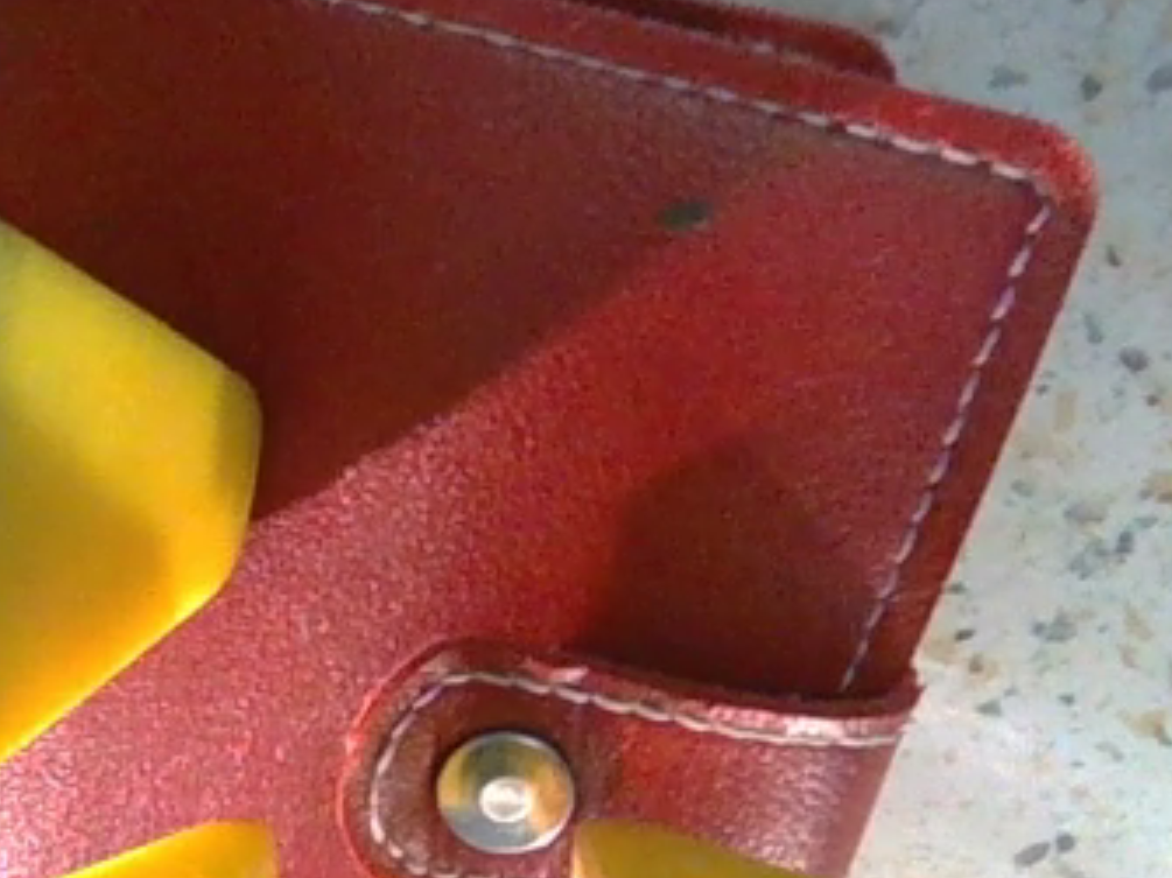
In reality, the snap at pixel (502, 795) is 1 cm wide.
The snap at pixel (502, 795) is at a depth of 10 cm.
